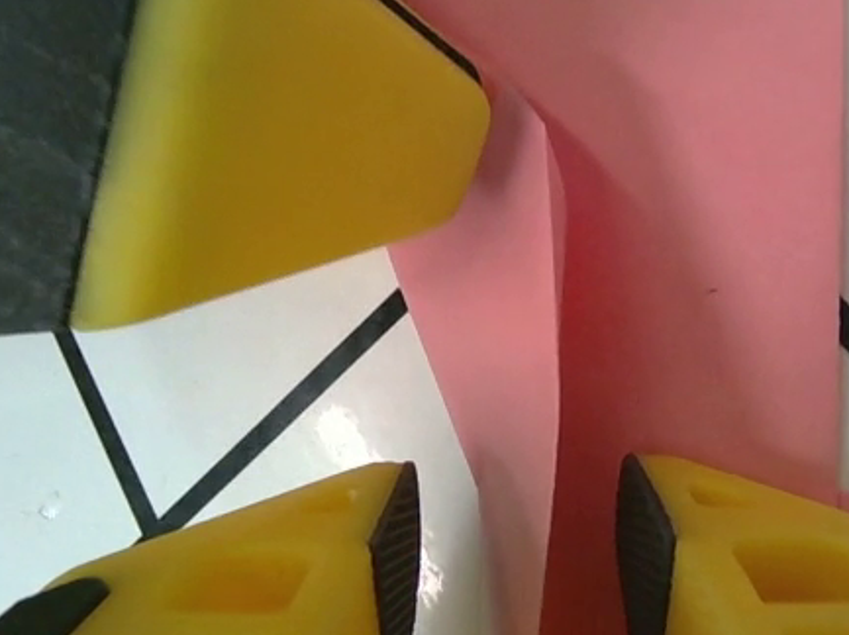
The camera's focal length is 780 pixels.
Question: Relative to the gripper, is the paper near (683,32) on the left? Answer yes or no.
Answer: No

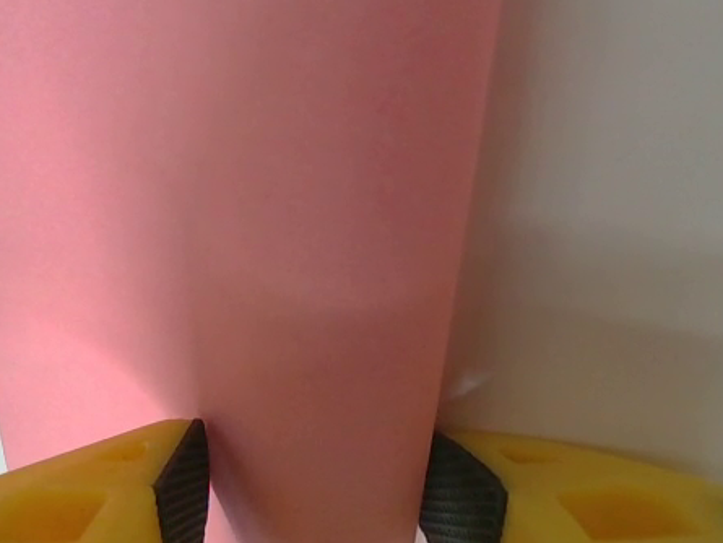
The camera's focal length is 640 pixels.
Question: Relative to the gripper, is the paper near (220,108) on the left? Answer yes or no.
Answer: Yes

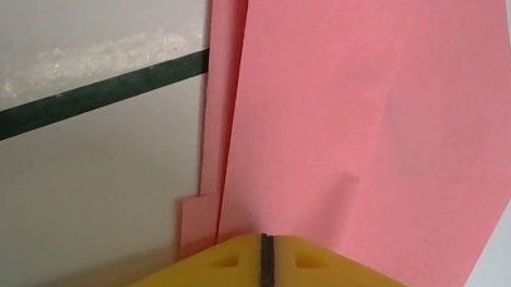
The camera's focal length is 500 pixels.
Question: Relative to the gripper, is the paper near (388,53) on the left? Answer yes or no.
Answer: No

